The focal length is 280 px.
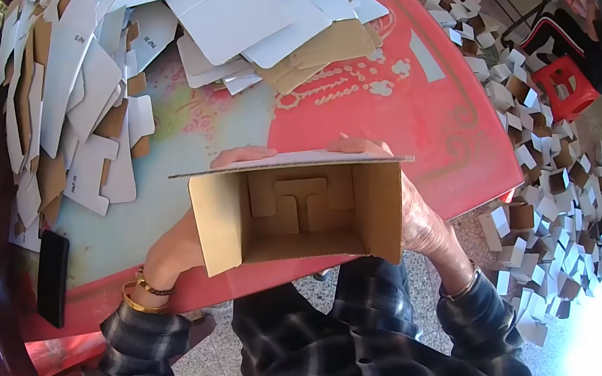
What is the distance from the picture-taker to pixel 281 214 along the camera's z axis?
29.7 cm

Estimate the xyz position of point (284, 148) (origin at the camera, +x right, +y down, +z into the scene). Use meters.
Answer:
(-0.019, -0.048, 0.333)

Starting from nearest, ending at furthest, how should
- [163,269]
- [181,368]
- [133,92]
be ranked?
[163,269]
[133,92]
[181,368]

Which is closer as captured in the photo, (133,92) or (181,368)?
(133,92)

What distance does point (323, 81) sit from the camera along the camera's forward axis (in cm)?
35.4

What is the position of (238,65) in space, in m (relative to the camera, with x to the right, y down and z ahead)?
(-0.077, -0.163, 0.331)

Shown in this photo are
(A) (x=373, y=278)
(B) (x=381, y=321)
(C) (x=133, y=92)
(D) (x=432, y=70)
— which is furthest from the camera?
(A) (x=373, y=278)

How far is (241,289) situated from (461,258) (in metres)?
0.26

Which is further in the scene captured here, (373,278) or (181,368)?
(181,368)

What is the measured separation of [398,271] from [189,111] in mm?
548

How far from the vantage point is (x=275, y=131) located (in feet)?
1.12

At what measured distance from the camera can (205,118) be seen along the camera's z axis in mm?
349

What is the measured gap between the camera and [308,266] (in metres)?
0.30

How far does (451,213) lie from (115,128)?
1.469 ft

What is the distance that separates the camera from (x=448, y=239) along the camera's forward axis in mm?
272

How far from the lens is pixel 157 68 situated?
0.37 metres

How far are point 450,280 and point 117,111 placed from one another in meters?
0.47

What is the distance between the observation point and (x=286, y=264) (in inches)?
11.73

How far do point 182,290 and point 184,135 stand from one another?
202 mm

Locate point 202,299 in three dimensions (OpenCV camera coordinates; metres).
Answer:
(-0.114, 0.131, 0.289)

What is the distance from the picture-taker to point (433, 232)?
0.26 meters

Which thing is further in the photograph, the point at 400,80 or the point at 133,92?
the point at 400,80

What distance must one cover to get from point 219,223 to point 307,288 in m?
0.97
